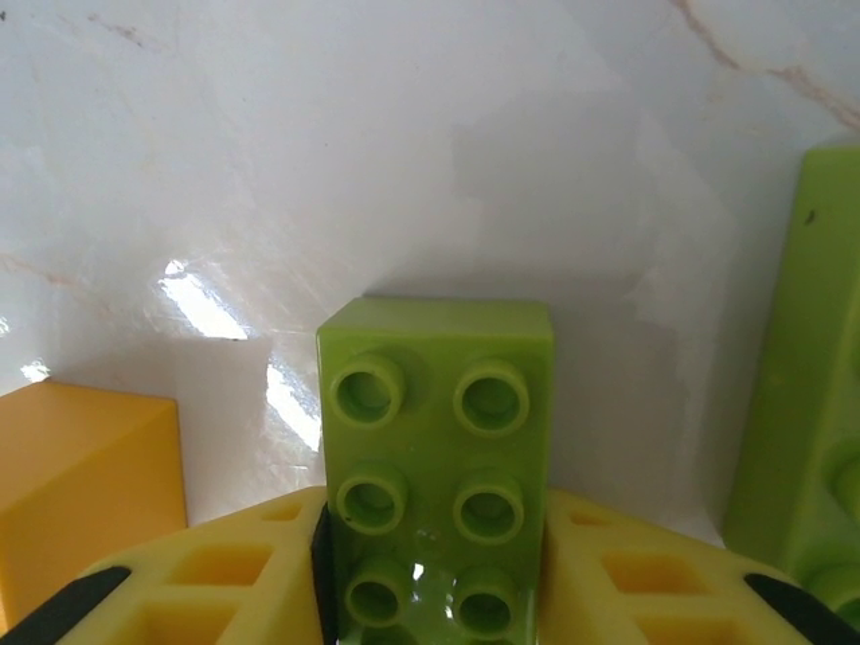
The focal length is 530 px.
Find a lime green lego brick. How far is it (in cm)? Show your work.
Position in the image: (437, 386)
Endpoints: (326, 470), (545, 473)
Size in the image = sqrt((545 - 326)^2 + (473 - 470)^2) = 219 px
Actual size ≈ 3.1 cm
Depth = focal length * actual size / size in the image = 530 * 3.1 / 219 = 7.5 cm
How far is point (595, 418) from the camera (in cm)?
8.6
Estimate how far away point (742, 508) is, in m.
0.08
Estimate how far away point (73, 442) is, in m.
0.09
